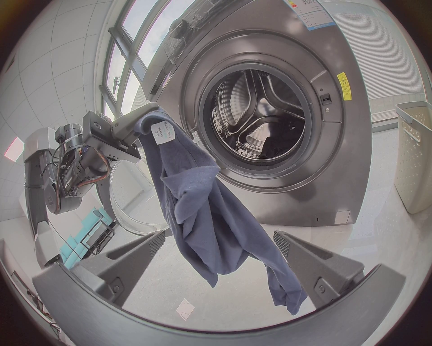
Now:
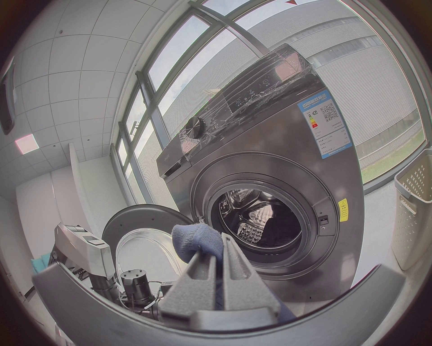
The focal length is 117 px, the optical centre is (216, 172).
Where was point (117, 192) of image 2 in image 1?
hidden
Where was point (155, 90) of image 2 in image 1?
[132, 39]
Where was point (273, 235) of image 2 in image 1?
[273, 149]
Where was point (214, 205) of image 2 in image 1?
[205, 108]
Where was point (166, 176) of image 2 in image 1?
[153, 95]
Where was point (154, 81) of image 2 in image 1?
[130, 31]
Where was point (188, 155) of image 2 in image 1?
[172, 57]
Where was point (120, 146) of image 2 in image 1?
[105, 111]
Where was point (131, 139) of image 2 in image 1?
[116, 98]
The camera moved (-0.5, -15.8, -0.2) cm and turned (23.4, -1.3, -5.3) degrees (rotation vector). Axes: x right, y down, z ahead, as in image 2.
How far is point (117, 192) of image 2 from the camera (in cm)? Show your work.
In image 1: hidden, so can't triangulate
Estimated depth ≈ 301.1 cm
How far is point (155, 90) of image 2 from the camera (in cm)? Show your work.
In image 1: (132, 39)
Lens distortion: too large to triangulate
Estimated depth ≈ 148.6 cm
